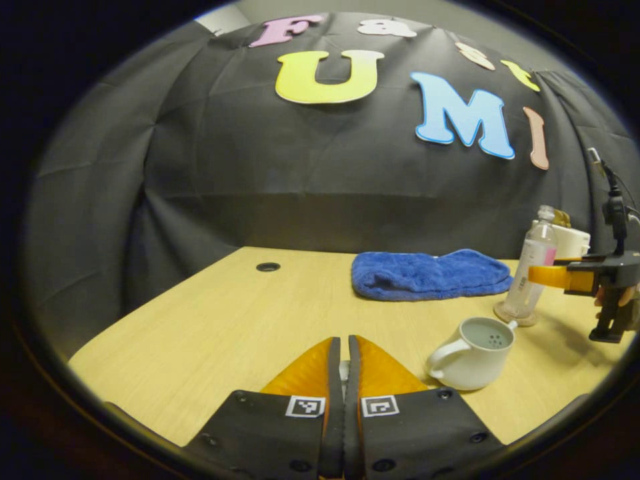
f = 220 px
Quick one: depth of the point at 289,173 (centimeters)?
57cm.
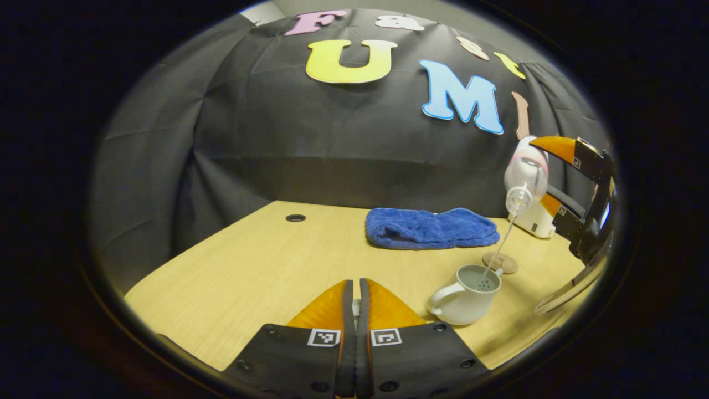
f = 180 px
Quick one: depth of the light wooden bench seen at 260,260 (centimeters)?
28cm.
